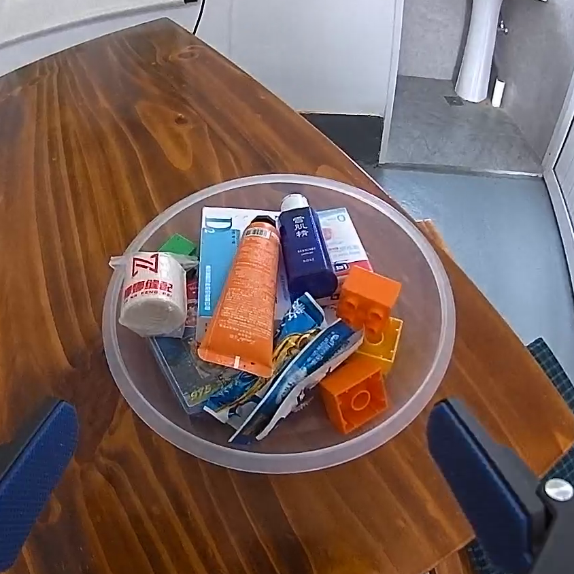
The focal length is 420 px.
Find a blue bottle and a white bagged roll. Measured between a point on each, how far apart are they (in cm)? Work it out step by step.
Blue bottle: at (310, 271), depth ~ 23.4 cm
White bagged roll: at (155, 283), depth ~ 23.5 cm
Offset across the image ~ 8.8 cm
Depth offset = 23.5 - 23.4 = 0.1 cm
Total distance = sqrt(offset across the image**2 + depth offset**2) = sqrt(8.8**2 + 0.1**2) = 8.8 cm
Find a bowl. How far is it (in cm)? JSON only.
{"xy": [393, 259], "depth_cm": 29.6}
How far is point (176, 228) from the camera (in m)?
0.314
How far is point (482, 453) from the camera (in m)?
0.075
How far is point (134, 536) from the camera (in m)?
0.203
